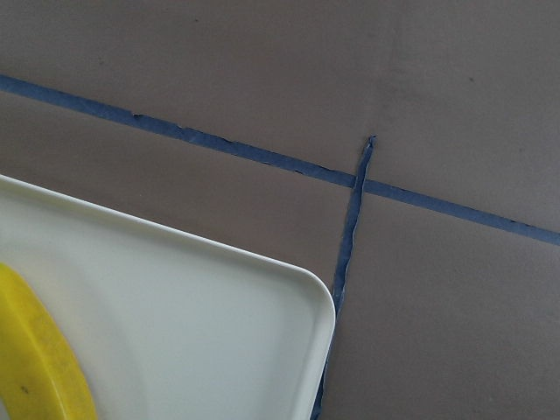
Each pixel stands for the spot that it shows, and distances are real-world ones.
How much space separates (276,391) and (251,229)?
0.11 metres

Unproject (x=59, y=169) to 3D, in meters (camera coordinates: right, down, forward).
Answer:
(-0.141, -0.027, 0.259)

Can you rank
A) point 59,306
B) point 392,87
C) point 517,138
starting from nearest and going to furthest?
point 59,306
point 392,87
point 517,138

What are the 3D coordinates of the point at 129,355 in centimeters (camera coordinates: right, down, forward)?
(-9.5, 9.1, 25.8)

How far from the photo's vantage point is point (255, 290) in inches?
10.93

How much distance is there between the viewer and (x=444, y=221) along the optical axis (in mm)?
318

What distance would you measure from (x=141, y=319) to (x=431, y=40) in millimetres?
304

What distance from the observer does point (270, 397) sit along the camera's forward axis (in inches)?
10.76

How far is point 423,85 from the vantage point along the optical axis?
12.74 inches

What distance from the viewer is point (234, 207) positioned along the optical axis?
0.926 ft

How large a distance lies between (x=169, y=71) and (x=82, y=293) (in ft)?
0.52

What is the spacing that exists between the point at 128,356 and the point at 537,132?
1.193 ft

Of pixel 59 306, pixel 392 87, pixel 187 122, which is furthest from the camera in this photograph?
pixel 392 87

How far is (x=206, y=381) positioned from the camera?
0.872ft

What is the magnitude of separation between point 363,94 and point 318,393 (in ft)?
0.72

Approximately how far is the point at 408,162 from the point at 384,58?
0.08 m

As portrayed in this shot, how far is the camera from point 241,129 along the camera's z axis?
0.945 ft

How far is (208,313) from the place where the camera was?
0.27m

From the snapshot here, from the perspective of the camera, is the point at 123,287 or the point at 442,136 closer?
the point at 123,287

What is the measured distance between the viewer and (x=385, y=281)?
30.3cm

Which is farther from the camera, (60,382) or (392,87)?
(392,87)

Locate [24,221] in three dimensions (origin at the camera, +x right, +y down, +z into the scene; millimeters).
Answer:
(-158, 6, 251)

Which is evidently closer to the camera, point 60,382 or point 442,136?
point 60,382
